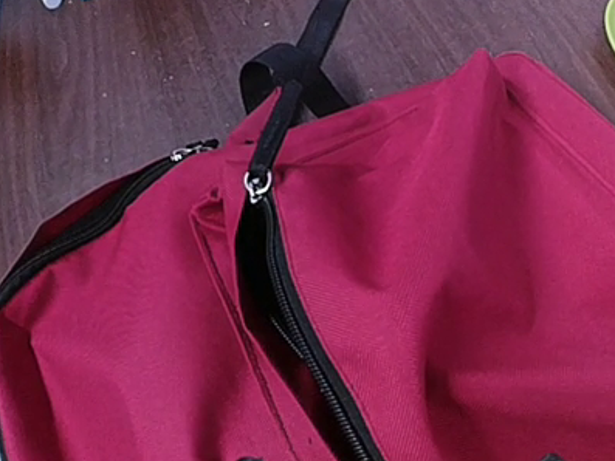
Input: Who's farther from the camera here, the spot at (x=454, y=260) or the spot at (x=120, y=395)?
Output: The spot at (x=120, y=395), I'd say.
Input: Hey, which is nearer the camera, the spot at (x=539, y=433) or the spot at (x=106, y=389)?
Output: Should be the spot at (x=539, y=433).
Input: What's the distance from my viewpoint to the spot at (x=366, y=59)? Answer in centimeters. A rough figure will do.
Output: 40 cm from the camera.
Input: need distance the spot at (x=137, y=84) to the spot at (x=106, y=389)
Answer in centimeters. A rough figure will do.
Output: roughly 29 cm
